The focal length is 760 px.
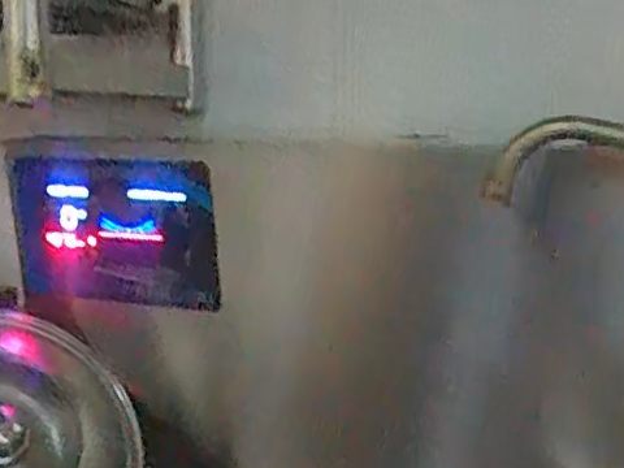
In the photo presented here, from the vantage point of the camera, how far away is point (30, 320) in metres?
0.85

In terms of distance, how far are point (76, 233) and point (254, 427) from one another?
0.29 meters

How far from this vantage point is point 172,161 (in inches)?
29.70

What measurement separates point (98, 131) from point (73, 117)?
34 millimetres

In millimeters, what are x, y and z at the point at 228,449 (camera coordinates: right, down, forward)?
(-95, 244, 868)

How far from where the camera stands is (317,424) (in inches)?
32.71

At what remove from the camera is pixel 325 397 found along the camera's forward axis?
816mm

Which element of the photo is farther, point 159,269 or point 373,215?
point 159,269

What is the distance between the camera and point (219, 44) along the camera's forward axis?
34.20 inches

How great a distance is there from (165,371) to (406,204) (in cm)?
39.0

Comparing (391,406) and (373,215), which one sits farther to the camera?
(391,406)

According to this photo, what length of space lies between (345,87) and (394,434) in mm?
453

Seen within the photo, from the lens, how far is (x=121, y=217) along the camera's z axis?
79.5cm

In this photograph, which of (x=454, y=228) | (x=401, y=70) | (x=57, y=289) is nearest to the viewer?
(x=401, y=70)

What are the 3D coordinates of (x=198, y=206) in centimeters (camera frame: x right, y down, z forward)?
(-11.2, -2.8, 75.6)

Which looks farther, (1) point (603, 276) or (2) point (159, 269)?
(2) point (159, 269)

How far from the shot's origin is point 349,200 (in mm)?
689

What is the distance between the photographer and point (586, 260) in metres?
0.63

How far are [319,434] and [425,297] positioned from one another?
0.25 metres

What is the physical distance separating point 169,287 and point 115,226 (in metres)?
0.09

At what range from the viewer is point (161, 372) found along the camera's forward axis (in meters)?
0.86

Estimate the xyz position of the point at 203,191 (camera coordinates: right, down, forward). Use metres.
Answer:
(-0.105, -0.041, 0.747)

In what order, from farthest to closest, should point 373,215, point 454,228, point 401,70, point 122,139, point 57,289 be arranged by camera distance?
point 57,289, point 122,139, point 373,215, point 454,228, point 401,70
